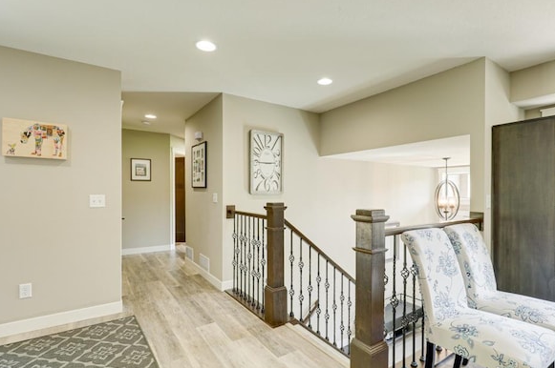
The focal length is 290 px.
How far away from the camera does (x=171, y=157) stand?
614 cm

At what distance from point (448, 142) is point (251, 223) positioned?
99.9 inches

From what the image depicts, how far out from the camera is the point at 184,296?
11.3ft

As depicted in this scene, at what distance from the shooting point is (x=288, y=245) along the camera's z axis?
14.3ft

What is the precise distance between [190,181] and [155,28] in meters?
2.85

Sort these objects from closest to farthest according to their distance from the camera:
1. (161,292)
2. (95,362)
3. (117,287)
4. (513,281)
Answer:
(95,362), (513,281), (117,287), (161,292)

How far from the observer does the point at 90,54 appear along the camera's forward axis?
269 cm

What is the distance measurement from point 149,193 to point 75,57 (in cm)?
352

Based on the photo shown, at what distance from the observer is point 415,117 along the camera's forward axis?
3.19 metres

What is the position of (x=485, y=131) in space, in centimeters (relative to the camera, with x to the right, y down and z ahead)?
(190, -48, 260)

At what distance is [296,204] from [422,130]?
1.99 m

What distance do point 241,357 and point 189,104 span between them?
3.26 m

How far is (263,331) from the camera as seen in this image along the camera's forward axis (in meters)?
2.56

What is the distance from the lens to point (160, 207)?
604cm

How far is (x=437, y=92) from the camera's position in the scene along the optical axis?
9.71 feet

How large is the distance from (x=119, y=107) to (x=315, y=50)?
2.05m

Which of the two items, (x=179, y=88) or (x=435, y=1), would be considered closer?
(x=435, y=1)

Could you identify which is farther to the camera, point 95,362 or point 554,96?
point 554,96

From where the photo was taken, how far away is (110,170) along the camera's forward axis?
3004mm

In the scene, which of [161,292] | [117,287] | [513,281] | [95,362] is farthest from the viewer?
[161,292]

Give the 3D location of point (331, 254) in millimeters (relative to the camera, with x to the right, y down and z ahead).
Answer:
(884, 1132, 4705)

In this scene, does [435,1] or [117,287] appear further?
[117,287]

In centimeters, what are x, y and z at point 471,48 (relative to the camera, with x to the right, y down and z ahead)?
(166, -116, 245)
